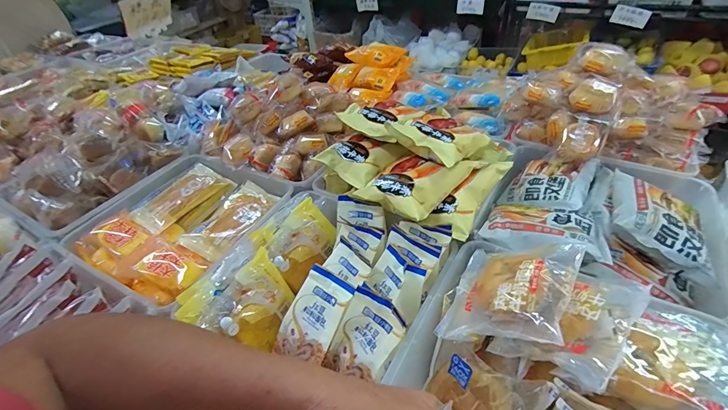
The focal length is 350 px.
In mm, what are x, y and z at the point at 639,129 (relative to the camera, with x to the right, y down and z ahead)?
(432, -118, 549)

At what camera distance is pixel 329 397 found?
21.9 centimetres

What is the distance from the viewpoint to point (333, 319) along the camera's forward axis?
42.4cm

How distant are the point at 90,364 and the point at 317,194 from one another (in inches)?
15.26

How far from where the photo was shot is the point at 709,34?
127.4cm

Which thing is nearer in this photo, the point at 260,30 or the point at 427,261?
the point at 427,261

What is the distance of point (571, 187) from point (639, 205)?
0.293ft

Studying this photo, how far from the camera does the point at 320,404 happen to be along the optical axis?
21.8 centimetres

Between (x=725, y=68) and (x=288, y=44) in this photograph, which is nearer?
(x=725, y=68)

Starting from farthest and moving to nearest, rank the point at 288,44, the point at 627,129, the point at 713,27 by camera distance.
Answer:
the point at 288,44 → the point at 713,27 → the point at 627,129

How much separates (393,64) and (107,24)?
35.96 inches

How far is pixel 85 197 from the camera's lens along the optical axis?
0.53 metres

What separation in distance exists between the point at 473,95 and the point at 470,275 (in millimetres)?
444

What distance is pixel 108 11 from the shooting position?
1.10 meters

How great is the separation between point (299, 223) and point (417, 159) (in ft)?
0.66

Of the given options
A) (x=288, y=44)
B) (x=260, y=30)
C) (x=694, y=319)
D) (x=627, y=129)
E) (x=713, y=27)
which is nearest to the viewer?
(x=694, y=319)

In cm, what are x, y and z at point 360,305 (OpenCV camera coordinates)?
(-0.5, 11.9, 41.3)

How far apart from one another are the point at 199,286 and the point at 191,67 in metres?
0.68

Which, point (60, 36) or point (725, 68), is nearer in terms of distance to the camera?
point (60, 36)

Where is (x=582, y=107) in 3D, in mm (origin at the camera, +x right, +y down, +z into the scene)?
(342, -154, 549)

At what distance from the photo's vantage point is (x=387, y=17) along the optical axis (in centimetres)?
156.9

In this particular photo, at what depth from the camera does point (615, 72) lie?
21.76 inches

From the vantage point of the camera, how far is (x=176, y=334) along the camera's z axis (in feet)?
0.79
